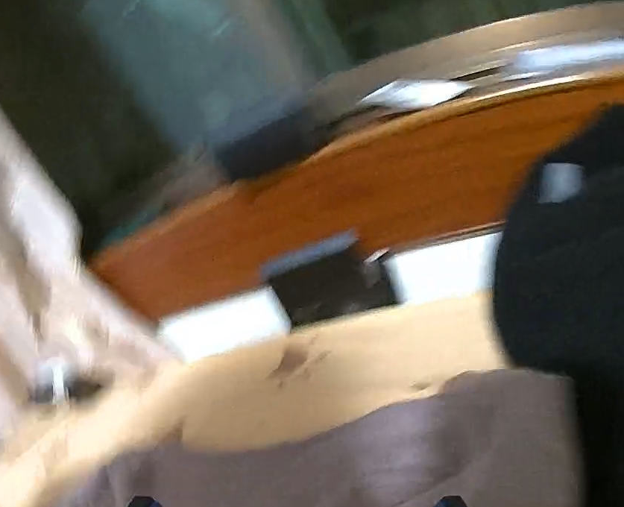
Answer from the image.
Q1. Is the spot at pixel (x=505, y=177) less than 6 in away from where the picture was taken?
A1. No

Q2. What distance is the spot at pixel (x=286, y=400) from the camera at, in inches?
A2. Approximately 13.4 in.

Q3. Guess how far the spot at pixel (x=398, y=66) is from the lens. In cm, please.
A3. It's roughly 45.0 cm from the lens.

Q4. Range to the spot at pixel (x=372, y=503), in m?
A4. Somewhere near 0.198 m.

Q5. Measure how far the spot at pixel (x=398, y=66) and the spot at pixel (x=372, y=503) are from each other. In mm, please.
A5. Somewhere around 411 mm.

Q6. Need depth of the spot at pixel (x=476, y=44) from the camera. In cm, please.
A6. It's 41.0 cm away.

